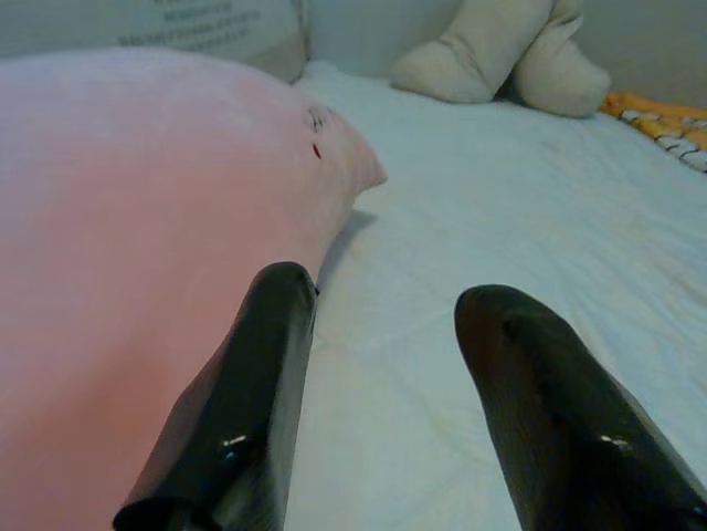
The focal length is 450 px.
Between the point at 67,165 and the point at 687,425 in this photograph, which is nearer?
the point at 67,165

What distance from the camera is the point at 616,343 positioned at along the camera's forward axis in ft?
1.160

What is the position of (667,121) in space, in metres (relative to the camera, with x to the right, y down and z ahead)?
(0.758, -0.340, 1.081)

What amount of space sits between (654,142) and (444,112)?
43.8 centimetres

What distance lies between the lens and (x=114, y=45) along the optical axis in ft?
1.497

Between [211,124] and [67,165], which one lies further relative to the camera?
[211,124]

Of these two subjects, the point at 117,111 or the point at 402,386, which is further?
the point at 402,386

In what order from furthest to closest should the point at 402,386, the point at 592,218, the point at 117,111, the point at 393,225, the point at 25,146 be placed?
the point at 592,218
the point at 393,225
the point at 402,386
the point at 117,111
the point at 25,146

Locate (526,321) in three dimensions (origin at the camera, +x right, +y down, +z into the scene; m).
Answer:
(0.030, 0.010, 0.078)

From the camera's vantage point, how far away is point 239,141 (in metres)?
0.244

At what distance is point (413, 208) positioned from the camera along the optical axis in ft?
1.681

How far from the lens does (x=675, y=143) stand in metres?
0.913

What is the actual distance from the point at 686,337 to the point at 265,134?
37.2cm

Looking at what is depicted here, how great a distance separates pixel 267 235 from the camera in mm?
225

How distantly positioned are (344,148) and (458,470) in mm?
235

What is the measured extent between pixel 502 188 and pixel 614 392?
584 mm

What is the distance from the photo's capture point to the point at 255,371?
0.208 feet

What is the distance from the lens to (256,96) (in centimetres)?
29.4

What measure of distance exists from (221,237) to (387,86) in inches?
37.70

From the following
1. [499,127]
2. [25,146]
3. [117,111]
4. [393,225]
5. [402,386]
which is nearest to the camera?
[25,146]

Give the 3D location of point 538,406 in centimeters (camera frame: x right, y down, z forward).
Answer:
(2.7, 2.1, 6.5)

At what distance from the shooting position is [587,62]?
101.9 cm

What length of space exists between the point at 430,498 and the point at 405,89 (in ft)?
3.207
